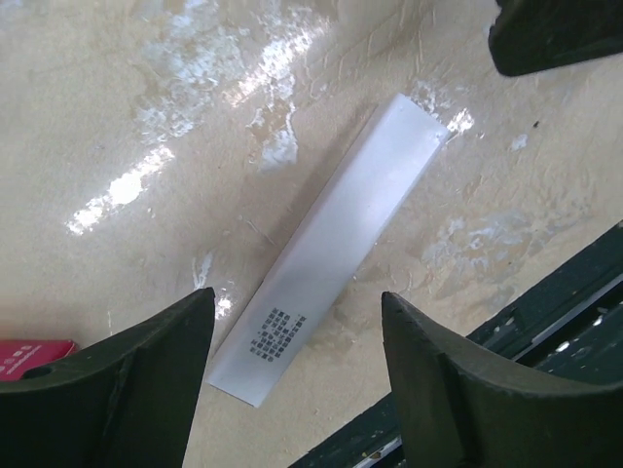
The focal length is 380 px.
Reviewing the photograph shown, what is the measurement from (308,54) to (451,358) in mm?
139

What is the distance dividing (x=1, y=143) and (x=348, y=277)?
0.161 meters

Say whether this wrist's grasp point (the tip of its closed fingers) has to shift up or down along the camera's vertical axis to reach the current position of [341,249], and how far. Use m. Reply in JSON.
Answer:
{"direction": "up", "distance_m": 0.019}

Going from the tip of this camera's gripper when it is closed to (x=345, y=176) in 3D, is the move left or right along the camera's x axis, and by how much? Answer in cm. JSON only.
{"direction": "right", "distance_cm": 1.9}

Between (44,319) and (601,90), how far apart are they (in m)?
0.293

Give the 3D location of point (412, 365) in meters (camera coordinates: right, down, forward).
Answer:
(0.026, 0.035, 0.102)

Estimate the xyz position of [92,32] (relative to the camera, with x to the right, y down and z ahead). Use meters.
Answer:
(-0.093, -0.085, 0.156)

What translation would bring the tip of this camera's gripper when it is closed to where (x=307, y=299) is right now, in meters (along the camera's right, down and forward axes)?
(0.004, 0.003, 0.017)

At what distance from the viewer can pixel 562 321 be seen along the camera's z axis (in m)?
0.215

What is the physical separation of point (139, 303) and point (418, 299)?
14.1cm

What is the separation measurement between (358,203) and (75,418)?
12.0 centimetres

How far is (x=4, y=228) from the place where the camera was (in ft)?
0.560

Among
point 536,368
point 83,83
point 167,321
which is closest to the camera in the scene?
point 167,321

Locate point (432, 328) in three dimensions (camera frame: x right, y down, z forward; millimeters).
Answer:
(32, 25, 104)

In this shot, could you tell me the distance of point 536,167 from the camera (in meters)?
0.188

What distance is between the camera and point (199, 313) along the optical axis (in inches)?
5.05

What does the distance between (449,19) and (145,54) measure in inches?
5.25

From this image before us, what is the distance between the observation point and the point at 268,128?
0.172m

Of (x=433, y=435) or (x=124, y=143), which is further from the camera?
(x=124, y=143)

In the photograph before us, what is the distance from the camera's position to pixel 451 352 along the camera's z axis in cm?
8.7

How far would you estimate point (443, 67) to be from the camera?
172mm

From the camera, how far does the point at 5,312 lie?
18.0 centimetres

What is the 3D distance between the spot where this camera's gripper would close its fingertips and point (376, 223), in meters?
0.046

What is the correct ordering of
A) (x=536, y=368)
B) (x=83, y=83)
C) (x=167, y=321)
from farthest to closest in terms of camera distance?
(x=536, y=368), (x=83, y=83), (x=167, y=321)

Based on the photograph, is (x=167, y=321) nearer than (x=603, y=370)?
Yes

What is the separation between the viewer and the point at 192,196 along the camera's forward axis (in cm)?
17.6

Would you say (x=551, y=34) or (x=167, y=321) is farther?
(x=167, y=321)
